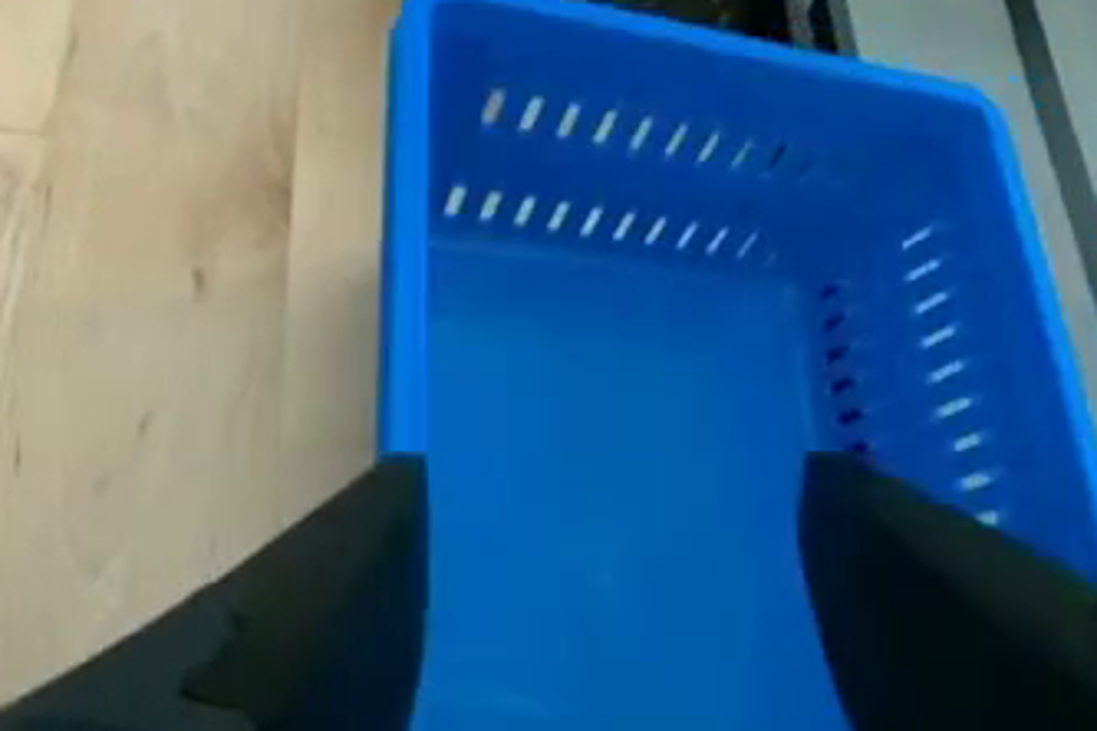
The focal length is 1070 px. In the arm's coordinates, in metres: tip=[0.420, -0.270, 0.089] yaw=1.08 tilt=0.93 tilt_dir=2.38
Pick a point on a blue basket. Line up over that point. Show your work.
Blue basket: pixel (706, 340)
Going straight down, the gripper lands at: (405, 668)
Offset right in the image ~ 0.059 m
Offset up in the image ~ 0.069 m
Image right, in the arm's axes = (cos(yaw), sin(yaw)) = (cos(1.08), sin(1.08)) = (0.471, 0.882)
Image up, in the arm's axes = (-sin(yaw), cos(yaw)) = (-0.882, 0.471)
Move = offset right * image right + offset up * image up = 0.059 * (0.471, 0.882) + 0.069 * (-0.882, 0.471) = (-0.033, 0.085) m
Goal = tip + move = (0.420, -0.270) + (-0.033, 0.085) = (0.387, -0.185) m
Length of the move = sqrt((-0.033)**2 + 0.085**2) = 0.091 m
Lined up before the move (within 0.02 m)? 0.091 >= 0.02, so no
